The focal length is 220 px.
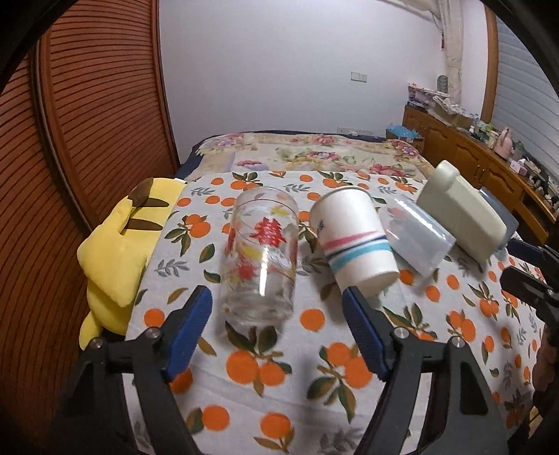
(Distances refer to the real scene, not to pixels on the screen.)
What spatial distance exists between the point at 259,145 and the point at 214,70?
3.761ft

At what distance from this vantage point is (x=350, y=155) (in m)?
1.04

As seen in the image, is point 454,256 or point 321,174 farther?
point 321,174

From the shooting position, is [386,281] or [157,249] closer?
[386,281]

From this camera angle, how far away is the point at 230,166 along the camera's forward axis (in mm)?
859

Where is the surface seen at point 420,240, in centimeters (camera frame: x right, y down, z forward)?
(13.6, 0.8, 17.3)

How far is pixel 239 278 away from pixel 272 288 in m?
0.02

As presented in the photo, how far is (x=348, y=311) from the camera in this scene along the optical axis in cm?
10.4

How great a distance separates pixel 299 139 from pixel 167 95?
1435mm

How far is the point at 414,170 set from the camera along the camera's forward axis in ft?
3.15

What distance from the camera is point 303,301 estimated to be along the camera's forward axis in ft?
0.57

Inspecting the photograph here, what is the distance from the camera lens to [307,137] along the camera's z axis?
1.22 meters

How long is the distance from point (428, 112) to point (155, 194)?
2.18 metres

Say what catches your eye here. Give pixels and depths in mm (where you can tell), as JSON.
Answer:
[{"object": "yellow plush toy", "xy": [122, 245], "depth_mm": 310}, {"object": "floral cover", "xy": [307, 151], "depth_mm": 1050}, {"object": "cream mug", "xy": [461, 214], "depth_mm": 191}, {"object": "cluttered wooden cabinet", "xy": [488, 154]}, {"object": "clear plastic cup", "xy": [415, 235]}, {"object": "slatted wooden door", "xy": [87, 105]}]

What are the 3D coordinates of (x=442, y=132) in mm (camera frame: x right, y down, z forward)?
(1382, -834, 1258)

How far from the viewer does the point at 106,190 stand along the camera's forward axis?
1.651ft

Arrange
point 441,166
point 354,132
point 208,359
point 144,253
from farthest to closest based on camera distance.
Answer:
point 354,132, point 144,253, point 441,166, point 208,359

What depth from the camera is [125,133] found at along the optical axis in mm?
571
